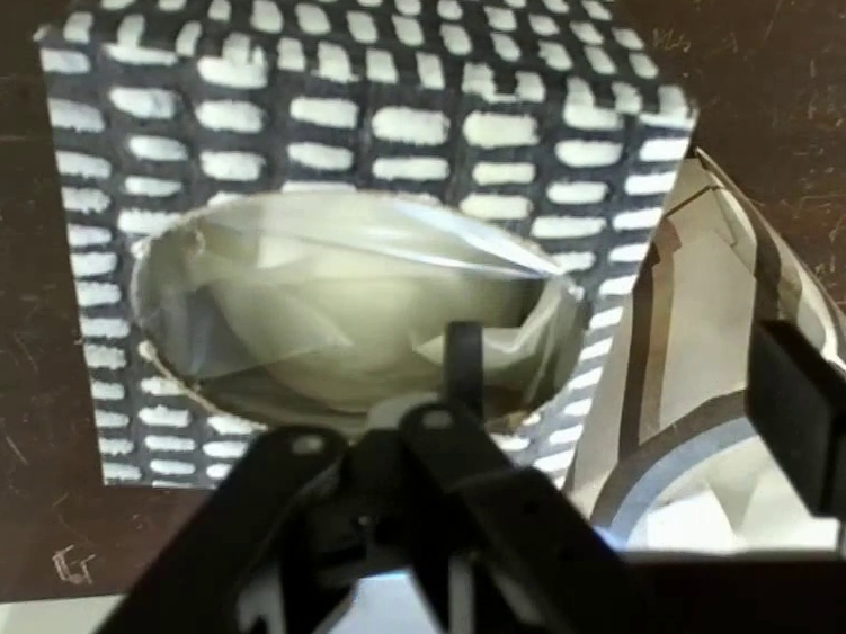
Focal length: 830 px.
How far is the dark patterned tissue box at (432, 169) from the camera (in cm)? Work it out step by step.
Real span ~ 11.0 cm
Edges: (60, 174), (678, 166)
Span in pixels = sqrt((678 - 60)**2 + (174 - 166)**2) = 618 px
Depth = focal length * real span / span in pixels = 830 * 11.0 / 618 = 14.8 cm
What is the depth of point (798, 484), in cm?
14.5
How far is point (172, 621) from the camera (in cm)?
8.5
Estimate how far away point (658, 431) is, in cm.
28.0
